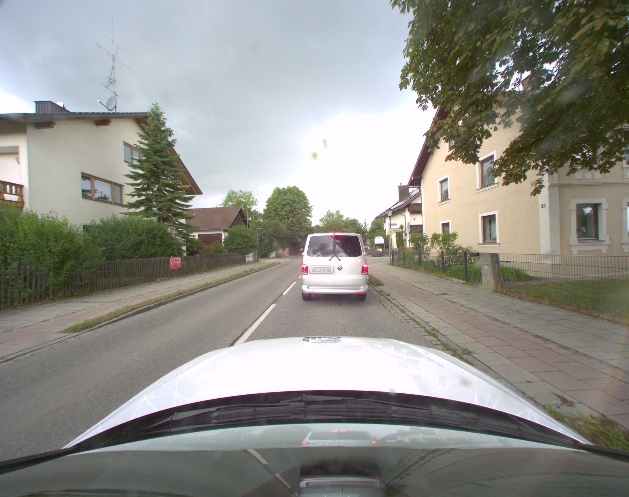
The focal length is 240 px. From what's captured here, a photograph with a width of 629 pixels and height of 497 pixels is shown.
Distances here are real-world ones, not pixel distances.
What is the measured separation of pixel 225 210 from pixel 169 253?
100ft

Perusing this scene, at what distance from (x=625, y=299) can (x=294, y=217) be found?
44.8 meters

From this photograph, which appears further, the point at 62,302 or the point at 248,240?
the point at 248,240

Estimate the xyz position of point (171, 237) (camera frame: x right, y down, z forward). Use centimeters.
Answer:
(-776, -50, 1236)

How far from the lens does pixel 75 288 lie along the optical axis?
23.9ft

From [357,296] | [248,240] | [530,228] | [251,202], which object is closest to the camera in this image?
[357,296]

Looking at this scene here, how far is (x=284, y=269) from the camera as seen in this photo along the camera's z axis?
17184 mm

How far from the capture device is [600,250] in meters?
8.77

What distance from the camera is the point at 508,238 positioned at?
1047cm

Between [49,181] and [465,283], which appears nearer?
[465,283]

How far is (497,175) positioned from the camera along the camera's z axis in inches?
217

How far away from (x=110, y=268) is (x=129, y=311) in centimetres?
416

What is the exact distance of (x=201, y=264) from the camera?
1469 centimetres

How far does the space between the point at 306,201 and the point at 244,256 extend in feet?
99.7

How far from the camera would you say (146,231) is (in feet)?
37.1

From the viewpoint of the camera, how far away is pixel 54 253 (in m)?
6.73

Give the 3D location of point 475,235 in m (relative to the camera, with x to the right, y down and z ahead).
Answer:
(8.38, -0.64, 12.59)

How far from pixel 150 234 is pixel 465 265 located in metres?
14.4

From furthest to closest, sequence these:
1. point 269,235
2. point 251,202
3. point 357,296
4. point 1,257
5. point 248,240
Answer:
point 251,202, point 269,235, point 248,240, point 1,257, point 357,296

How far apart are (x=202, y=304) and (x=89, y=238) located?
14.5 ft

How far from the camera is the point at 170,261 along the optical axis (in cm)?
1183

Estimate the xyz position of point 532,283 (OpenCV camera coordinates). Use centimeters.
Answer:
(679, 113, 750)

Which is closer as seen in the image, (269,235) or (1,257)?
(1,257)
